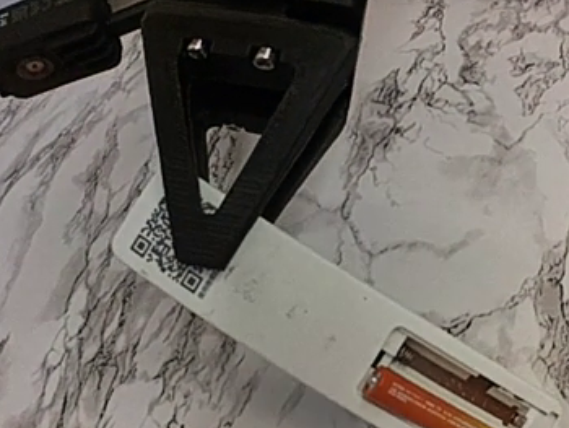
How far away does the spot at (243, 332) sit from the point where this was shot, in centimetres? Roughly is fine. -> 16 cm.
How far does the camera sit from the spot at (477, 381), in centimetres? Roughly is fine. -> 15 cm.
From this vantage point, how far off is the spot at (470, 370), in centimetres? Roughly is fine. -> 15 cm.
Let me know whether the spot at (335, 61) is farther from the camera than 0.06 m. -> Yes.
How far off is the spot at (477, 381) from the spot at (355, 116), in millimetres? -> 218 mm.
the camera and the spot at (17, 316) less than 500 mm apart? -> Yes.
